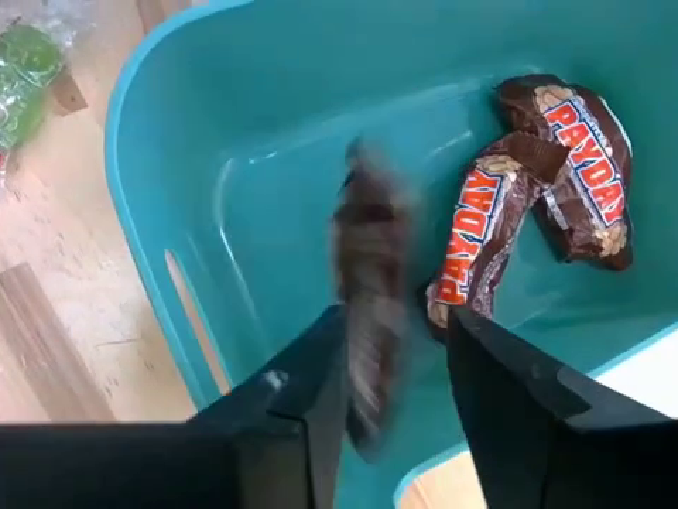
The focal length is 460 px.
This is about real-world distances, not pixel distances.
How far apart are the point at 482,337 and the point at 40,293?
0.161 meters

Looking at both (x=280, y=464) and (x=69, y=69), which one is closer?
(x=280, y=464)

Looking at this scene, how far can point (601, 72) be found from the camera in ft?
0.624

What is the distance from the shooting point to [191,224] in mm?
154

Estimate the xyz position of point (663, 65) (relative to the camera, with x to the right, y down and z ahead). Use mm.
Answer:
(126, -73, 171)

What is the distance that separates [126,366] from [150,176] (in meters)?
0.090

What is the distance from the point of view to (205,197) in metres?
0.174

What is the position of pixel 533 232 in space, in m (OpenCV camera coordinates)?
(0.089, -0.010, 0.206)

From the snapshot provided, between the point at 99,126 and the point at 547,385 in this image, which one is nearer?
the point at 547,385

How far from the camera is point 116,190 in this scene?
10.4 cm

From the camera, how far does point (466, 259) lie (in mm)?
173

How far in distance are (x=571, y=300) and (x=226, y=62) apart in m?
0.171

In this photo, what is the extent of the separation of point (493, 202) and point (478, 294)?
0.118ft

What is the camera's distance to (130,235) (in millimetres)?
104

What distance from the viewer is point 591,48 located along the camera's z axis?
18.6 centimetres

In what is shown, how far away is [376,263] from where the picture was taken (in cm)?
13.0

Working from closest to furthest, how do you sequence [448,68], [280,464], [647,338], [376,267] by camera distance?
[280,464] < [376,267] < [647,338] < [448,68]
